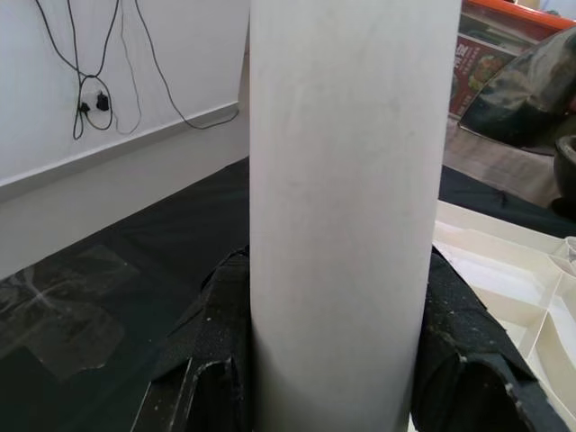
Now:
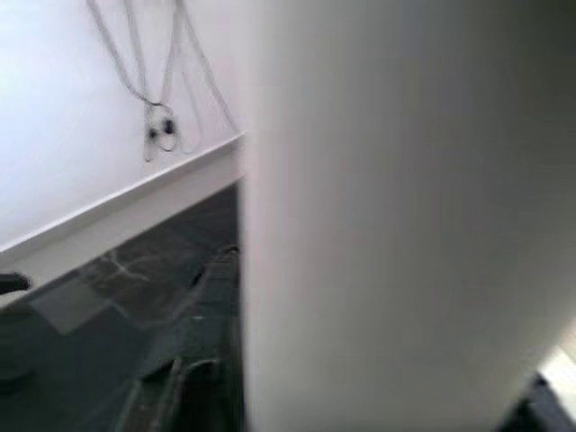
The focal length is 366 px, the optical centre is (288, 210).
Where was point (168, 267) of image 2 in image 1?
[99, 295]
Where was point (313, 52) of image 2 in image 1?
out of view
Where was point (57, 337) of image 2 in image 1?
out of view
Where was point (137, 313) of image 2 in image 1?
[55, 356]
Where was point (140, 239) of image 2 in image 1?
[65, 257]
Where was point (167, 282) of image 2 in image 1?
[97, 314]
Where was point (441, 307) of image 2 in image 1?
out of view
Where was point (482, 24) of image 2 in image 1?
out of view
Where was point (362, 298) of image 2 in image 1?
out of view
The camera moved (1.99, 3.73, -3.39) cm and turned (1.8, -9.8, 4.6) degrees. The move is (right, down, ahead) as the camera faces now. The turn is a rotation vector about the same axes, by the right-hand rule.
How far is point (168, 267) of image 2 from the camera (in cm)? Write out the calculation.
In image 1: (99, 295)
Lens distortion: small
Corrected for the turn = (99, 295) rotated by (-1.8, 9.8, -4.6) degrees = (179, 313)
Disparity in y = 313 - 267 = 46 px
Pixels from centre = 313 - 210 = 103 px
Depth = (focal length × move down - pixels from centre × move ahead) / disparity = (366 × 3.73 - 103 × (-3.39)) / 46 = (1365.18 - (-349.17)) / 46 = 1714.35 / 46 = 37.3 cm
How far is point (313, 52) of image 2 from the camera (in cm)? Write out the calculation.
In image 1: out of view, so can't triangulate
Depth by eye ≈ 4.2 cm
